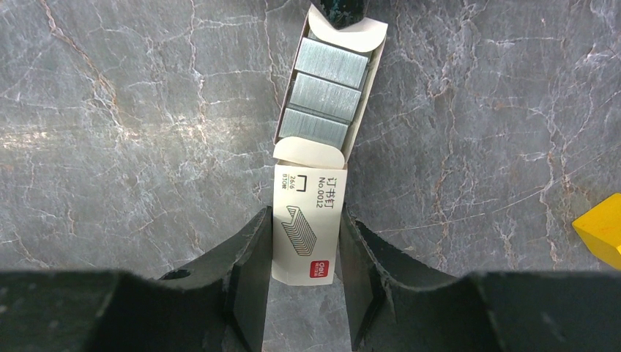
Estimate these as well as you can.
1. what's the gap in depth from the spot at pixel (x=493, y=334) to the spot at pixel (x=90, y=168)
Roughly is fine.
114 mm
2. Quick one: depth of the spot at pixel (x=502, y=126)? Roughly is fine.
143 mm
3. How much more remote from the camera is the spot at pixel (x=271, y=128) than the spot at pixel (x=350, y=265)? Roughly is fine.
40 mm
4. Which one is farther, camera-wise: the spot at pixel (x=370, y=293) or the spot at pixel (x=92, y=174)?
the spot at pixel (x=92, y=174)
